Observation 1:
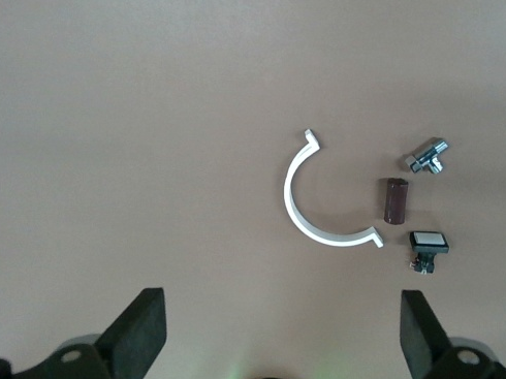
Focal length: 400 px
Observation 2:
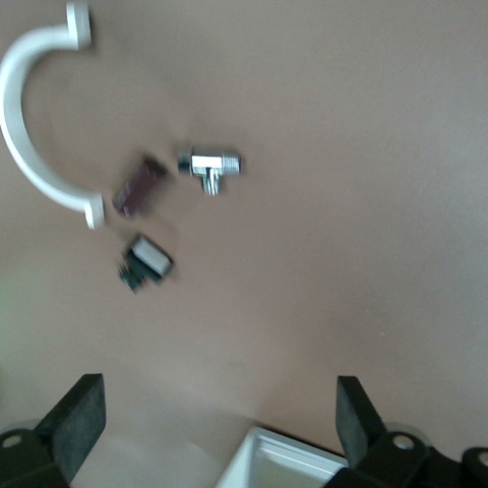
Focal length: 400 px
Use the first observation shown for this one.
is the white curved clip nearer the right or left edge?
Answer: Right
